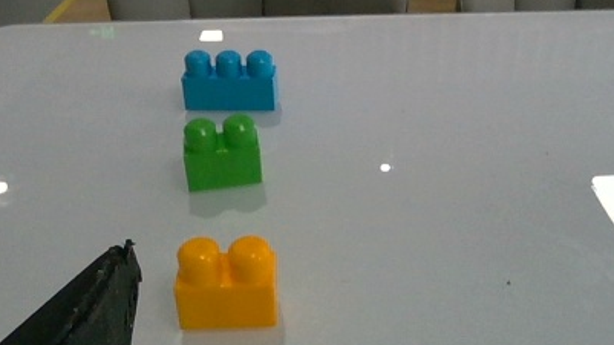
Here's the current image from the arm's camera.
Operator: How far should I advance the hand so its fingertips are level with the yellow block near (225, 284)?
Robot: 19.6 centimeters
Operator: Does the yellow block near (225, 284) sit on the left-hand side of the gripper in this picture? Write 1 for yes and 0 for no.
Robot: 1
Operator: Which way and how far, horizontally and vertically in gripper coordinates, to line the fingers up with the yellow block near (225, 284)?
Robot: left by 6.3 centimeters, then down by 21.5 centimeters
